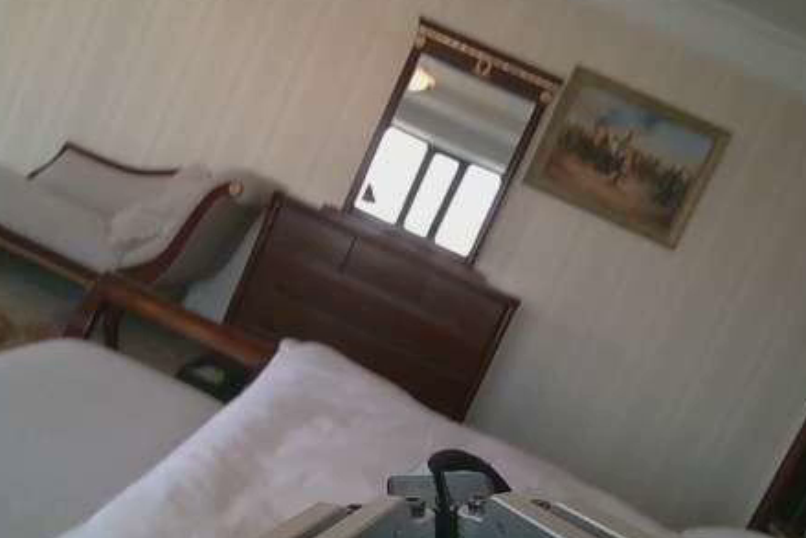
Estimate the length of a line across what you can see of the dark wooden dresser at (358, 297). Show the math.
Physical size ≈ 110.6 cm
Opposite edges: (251, 252), (493, 355)
Apparent size = √((493 − 251)² + (355 − 252)²) = 263 px
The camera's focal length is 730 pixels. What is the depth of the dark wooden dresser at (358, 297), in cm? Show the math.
Distance = focal length × physical size ÷ apparent size = 730 × 110.6 ÷ 263 = 307.0 cm
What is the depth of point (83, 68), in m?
3.467
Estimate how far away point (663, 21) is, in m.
3.269
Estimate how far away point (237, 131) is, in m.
3.454
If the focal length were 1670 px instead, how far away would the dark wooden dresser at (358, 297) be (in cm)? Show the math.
Distance = focal length × physical size ÷ apparent size = 1670 × 110.6 ÷ 263 = 702.3 cm
